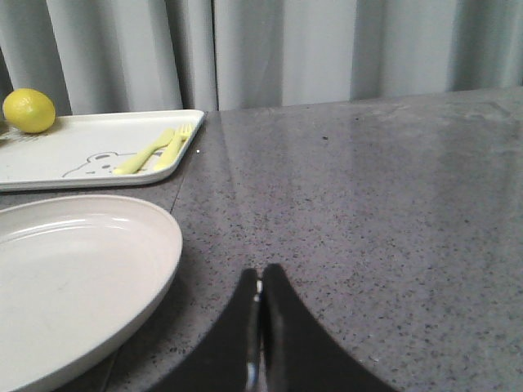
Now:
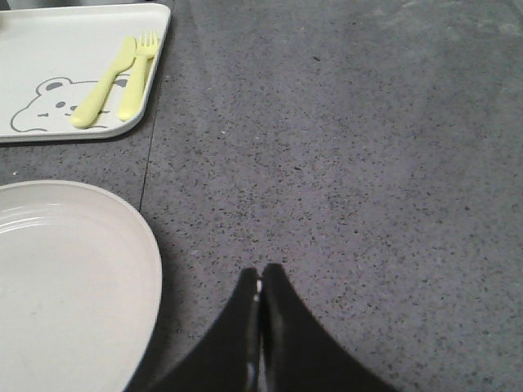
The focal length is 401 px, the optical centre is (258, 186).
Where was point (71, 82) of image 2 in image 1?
[117, 154]
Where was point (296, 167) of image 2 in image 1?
[306, 199]
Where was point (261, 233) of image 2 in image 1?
[274, 240]
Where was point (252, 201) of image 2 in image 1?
[267, 220]
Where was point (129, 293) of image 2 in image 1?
[150, 275]
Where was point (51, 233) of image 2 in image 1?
[85, 240]
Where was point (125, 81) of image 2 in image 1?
[161, 152]
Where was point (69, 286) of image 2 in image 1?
[95, 274]
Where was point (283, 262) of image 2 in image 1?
[294, 258]
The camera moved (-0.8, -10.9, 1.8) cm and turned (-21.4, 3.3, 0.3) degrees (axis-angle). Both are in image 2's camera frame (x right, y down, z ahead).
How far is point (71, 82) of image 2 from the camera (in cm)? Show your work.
Match in image 1: (117, 154)
Lens distortion: small
Without the rotation = (117, 154) rotated by (21.4, -3.3, -0.3) degrees = (72, -11)
Shift in y = -11 - 82 = -93 px
Pixels from centre = -11 - 186 = -197 px
Depth = (focal length × move down - pixels from centre × move ahead) / shift = (401 × (-10.9) - (-197) × 1.8) / (-93) = (-4370.9 - (-354.6)) / (-93) = -4016.3 / (-93) = 43.2 cm
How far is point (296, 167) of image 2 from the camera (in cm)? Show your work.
Match in image 1: (306, 199)
Lens distortion: small
Without the rotation = (306, 199) rotated by (21.4, -3.3, -0.3) degrees = (284, 44)
Shift in y = 44 - 167 = -123 px
Pixels from centre = 44 - 186 = -142 px
Depth = (focal length × move down - pixels from centre × move ahead) / shift = (401 × (-10.9) - (-142) × 1.8) / (-123) = (-4370.9 - (-255.6)) / (-123) = -4115.3 / (-123) = 33.5 cm
